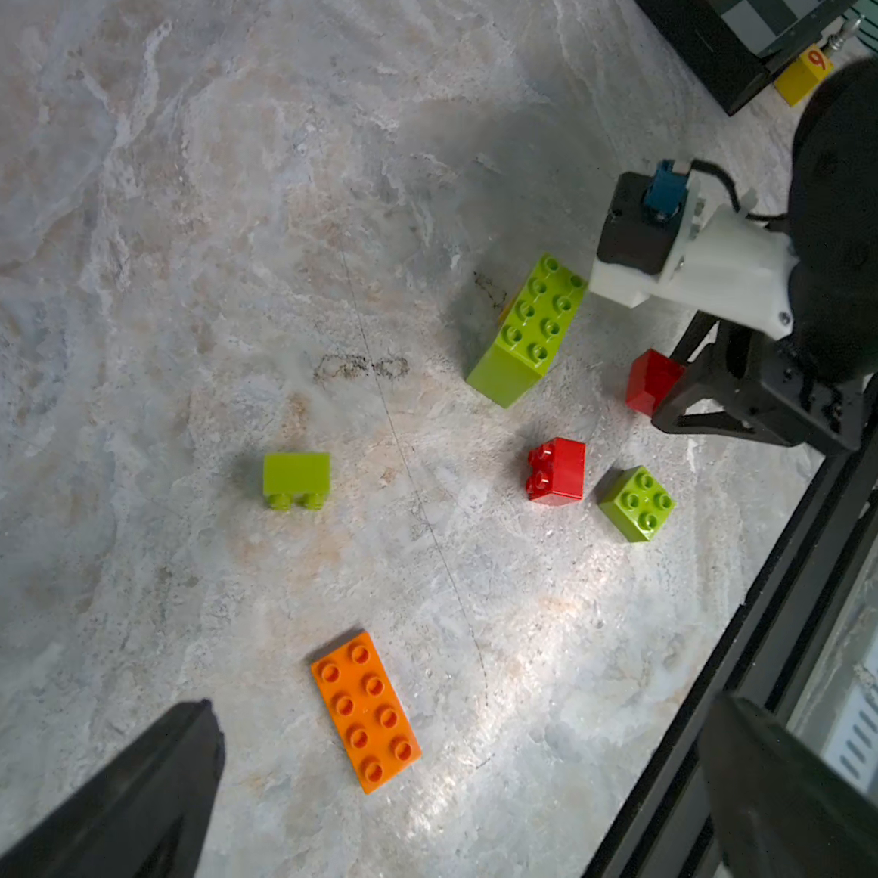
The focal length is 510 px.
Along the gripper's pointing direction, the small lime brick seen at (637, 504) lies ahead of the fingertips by 20 cm.
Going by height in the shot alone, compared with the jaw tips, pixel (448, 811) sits lower.
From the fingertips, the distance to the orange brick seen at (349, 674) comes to 18 cm.
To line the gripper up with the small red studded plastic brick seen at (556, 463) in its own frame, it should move 6 cm right and 6 cm down.
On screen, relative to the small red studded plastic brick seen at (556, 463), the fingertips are lower.
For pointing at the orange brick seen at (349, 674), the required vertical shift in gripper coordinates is down.
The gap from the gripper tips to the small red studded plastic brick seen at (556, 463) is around 21 cm.
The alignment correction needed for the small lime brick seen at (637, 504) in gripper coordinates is 11 cm right and 9 cm down.
